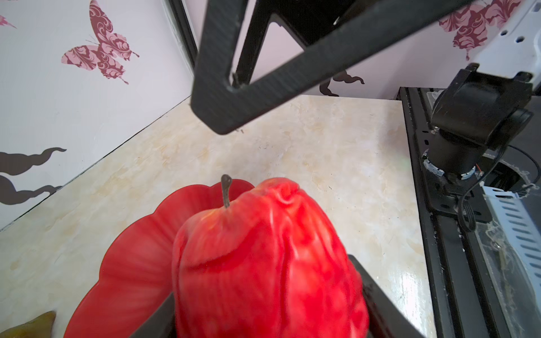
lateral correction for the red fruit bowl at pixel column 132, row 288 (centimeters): 17.8 left
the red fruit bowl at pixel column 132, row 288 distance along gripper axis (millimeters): 84
